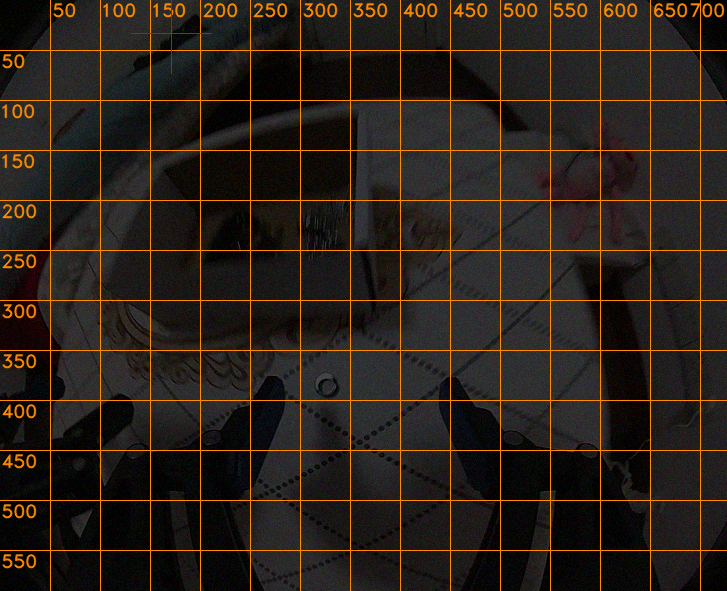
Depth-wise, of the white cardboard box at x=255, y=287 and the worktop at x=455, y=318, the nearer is the white cardboard box.
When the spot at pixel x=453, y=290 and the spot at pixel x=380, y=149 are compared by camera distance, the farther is the spot at pixel x=380, y=149.
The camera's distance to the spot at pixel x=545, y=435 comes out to 5.1 inches.
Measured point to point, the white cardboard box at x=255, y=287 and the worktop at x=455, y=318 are 4.6 inches apart.
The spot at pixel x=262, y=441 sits 3.4 inches from the camera.
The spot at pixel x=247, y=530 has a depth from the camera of 4.9 inches.
